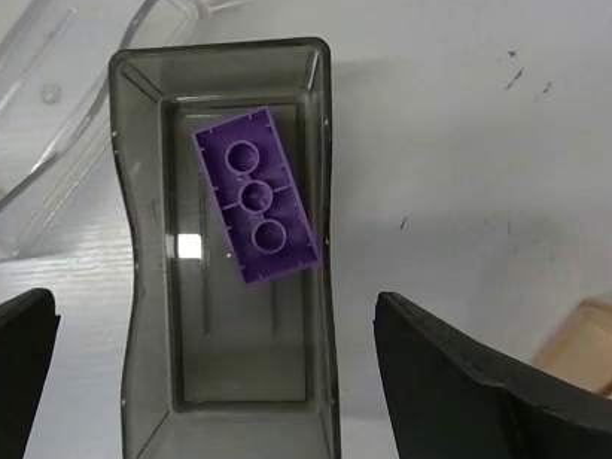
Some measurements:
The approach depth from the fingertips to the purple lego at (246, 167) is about 3 inches.
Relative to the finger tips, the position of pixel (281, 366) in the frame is lower.
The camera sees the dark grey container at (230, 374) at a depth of 11 inches.
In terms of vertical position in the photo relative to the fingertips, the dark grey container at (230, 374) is further down.
